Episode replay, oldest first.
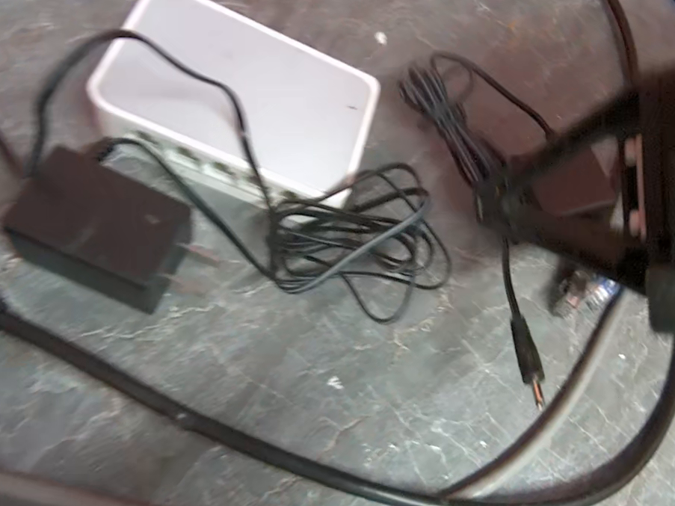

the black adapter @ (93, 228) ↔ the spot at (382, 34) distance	7 inches
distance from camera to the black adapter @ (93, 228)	7 inches
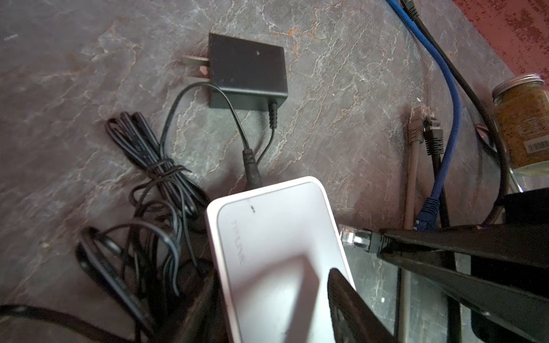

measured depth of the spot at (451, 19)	12 inches
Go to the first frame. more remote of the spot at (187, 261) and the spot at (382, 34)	the spot at (382, 34)
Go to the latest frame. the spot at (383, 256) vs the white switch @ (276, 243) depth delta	1 inch
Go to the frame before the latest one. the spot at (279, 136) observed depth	8 inches
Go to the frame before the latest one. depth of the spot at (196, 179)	9 inches
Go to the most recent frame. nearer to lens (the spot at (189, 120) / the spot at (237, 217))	the spot at (237, 217)
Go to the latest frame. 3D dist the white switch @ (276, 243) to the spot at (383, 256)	3 inches
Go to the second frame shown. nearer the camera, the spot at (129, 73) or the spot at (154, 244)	the spot at (154, 244)
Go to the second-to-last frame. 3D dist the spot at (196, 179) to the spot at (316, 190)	2 inches
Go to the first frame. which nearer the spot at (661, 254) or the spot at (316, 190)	the spot at (661, 254)
